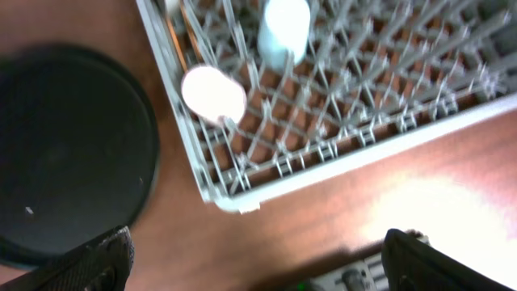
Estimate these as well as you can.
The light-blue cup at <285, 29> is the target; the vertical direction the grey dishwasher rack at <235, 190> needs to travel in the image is up.
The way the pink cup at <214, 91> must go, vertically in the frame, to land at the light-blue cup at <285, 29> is up.
